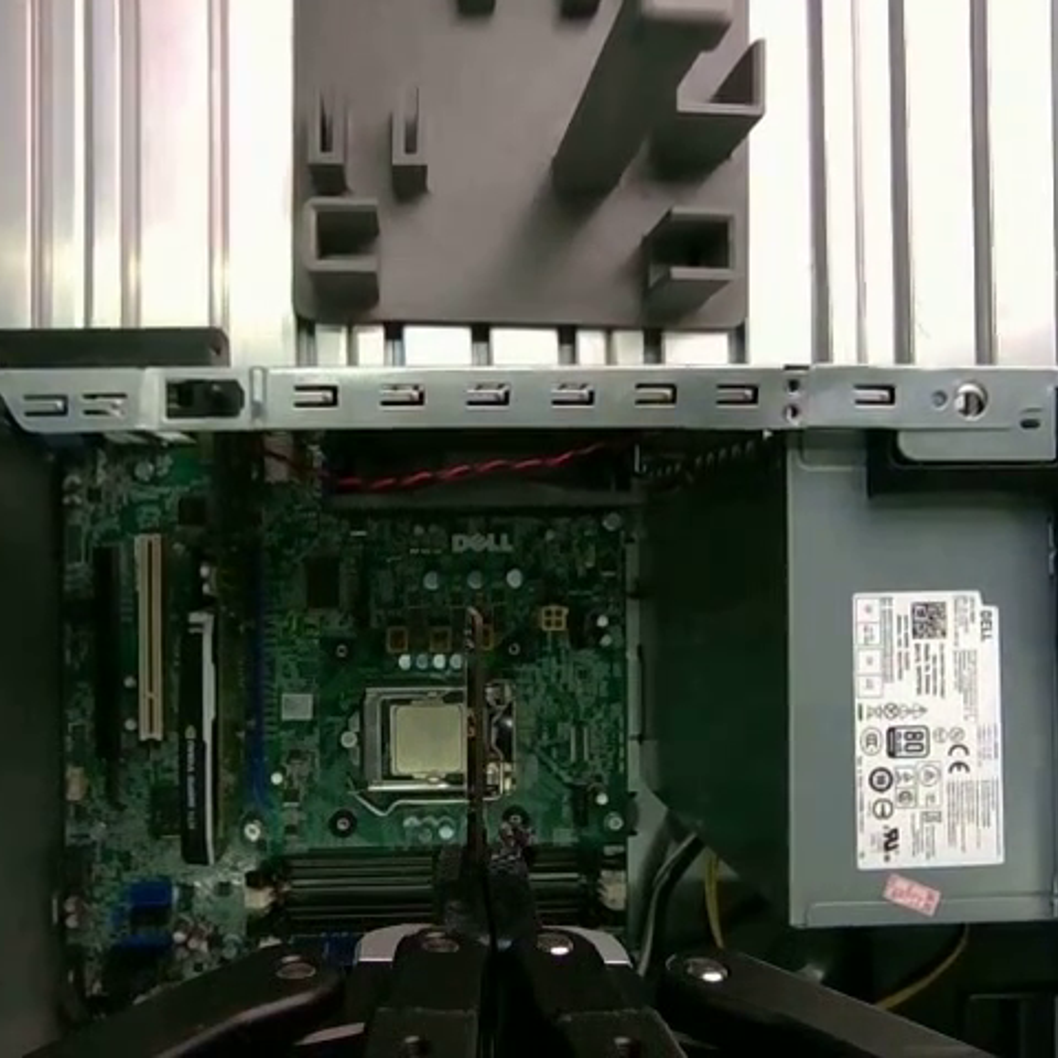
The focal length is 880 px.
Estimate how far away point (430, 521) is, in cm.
38.2
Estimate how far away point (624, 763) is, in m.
0.382
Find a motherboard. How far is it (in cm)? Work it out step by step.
Position in the image: (267, 651)
Opposite edges: (65, 727), (627, 723)
Size in the image = √((627 − 65)² + (727 − 723)²) = 562 px
Real size ≈ 24.3 cm
Depth = focal length × real size ÷ size in the image = 880 × 24.3 ÷ 562 = 38.0 cm
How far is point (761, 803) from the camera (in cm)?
26.1
